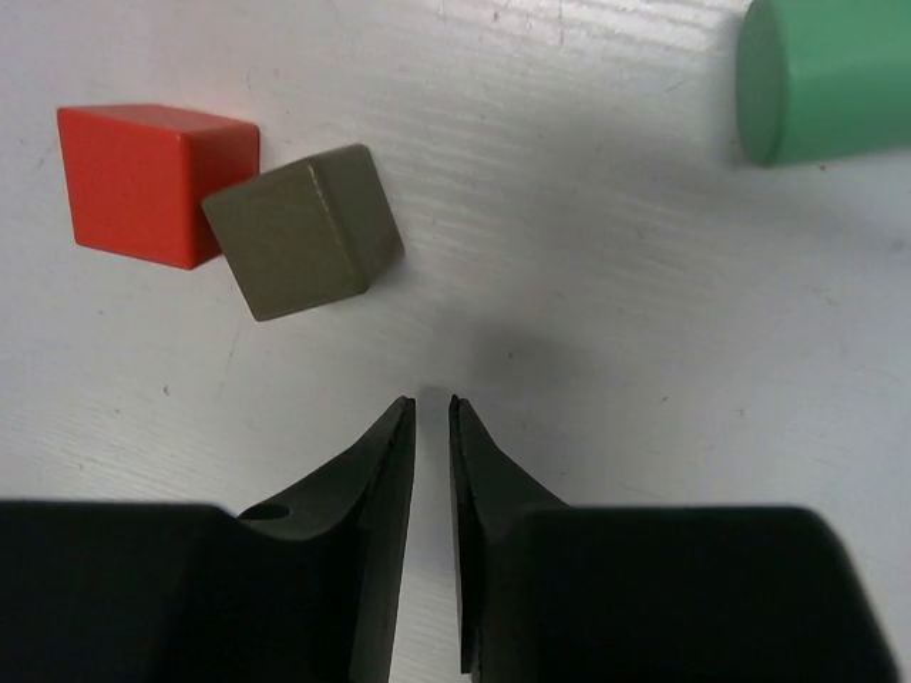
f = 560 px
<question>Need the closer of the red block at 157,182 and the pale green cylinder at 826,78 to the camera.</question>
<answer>pale green cylinder</answer>
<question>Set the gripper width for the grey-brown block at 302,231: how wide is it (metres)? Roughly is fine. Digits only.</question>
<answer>0.04</answer>
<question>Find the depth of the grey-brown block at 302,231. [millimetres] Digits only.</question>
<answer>112</answer>
